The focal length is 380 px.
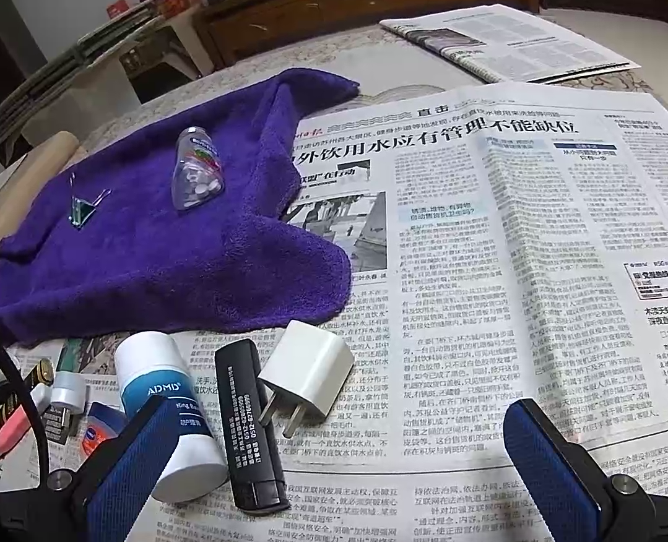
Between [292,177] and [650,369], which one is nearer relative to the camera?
[650,369]

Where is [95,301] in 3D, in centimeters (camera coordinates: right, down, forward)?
(-14.4, 1.7, 19.8)

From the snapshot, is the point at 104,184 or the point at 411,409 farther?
the point at 104,184

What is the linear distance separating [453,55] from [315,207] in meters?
0.228

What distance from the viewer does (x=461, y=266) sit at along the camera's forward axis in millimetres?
179

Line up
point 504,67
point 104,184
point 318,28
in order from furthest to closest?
point 318,28 → point 104,184 → point 504,67

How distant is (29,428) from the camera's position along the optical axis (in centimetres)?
19.2

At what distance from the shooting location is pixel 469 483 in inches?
4.67

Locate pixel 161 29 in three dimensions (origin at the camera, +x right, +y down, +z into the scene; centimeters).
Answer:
(-93.5, -132.0, 160.8)

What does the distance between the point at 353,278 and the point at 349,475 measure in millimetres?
96

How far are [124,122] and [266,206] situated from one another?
481 mm

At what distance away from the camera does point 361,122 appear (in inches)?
11.27

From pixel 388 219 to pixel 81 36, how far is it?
119.78 inches

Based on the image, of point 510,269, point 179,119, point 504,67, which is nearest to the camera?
point 510,269

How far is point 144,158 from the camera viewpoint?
1.152 feet

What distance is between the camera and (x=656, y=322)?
4.98 inches

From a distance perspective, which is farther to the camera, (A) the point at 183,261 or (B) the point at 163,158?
(B) the point at 163,158

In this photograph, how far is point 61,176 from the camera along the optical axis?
1.213 ft

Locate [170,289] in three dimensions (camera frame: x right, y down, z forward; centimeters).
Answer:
(-8.4, 0.9, 18.4)

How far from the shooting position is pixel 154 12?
139.6cm

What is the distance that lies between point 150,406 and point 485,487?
11.8 cm

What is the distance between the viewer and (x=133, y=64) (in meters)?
1.770

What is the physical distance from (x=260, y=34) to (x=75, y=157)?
65.71 inches
